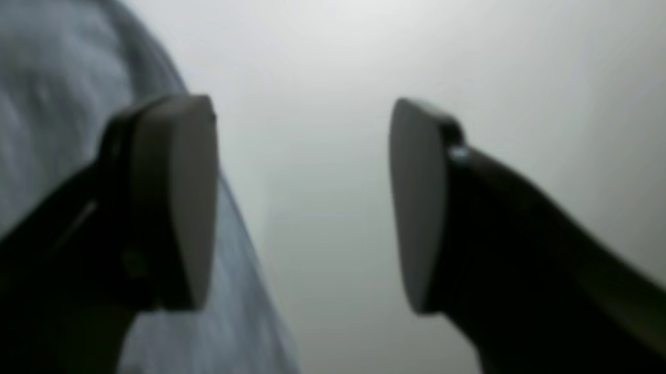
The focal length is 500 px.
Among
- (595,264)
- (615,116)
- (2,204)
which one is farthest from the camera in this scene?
(615,116)

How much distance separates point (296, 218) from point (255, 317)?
49mm

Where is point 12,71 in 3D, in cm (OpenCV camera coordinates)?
(-12.8, -4.6, 19.1)

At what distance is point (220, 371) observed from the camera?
21.8 centimetres

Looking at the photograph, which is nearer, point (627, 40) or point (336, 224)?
point (336, 224)

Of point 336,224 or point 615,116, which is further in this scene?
point 615,116

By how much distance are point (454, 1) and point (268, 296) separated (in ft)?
0.651

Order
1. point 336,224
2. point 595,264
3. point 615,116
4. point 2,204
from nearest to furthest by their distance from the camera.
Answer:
1. point 595,264
2. point 2,204
3. point 336,224
4. point 615,116

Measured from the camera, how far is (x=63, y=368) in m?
0.074

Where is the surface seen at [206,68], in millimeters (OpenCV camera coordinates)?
(-58, -55, 226)

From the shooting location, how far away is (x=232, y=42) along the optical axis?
233 millimetres

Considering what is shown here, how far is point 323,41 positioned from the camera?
0.837 ft

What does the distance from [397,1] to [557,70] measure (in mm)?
120

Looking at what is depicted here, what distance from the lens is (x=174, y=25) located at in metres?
0.222

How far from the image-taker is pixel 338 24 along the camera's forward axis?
260 mm

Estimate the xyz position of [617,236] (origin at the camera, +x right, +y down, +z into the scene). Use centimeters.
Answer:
(18.4, 3.2, 33.8)

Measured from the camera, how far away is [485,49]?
300 mm

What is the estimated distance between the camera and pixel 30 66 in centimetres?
19.4

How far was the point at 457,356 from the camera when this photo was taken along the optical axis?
275 mm

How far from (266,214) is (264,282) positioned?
0.031 meters

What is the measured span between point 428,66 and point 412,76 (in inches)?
0.49

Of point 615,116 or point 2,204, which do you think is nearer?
point 2,204
